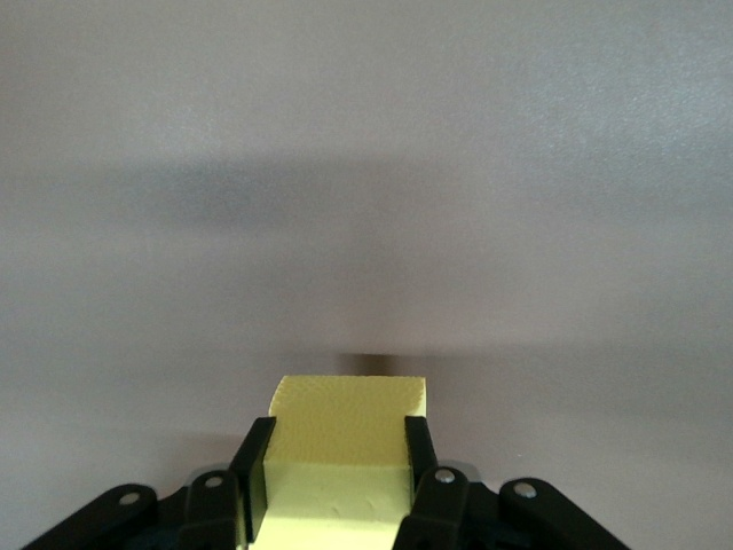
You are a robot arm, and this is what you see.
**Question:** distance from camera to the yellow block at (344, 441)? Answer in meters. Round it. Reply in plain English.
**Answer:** The camera is separated from the yellow block at (344, 441) by 0.15 metres.

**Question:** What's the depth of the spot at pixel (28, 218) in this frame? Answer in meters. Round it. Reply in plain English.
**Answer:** The range from the camera to the spot at pixel (28, 218) is 0.23 metres.

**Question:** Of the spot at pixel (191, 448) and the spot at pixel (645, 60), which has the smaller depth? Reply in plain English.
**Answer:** Measured from the camera, the closer of the spot at pixel (191, 448) and the spot at pixel (645, 60) is the spot at pixel (645, 60).

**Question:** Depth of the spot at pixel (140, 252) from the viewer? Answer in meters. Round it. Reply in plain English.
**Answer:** Relative to the camera, the spot at pixel (140, 252) sits at a depth of 0.22 metres.

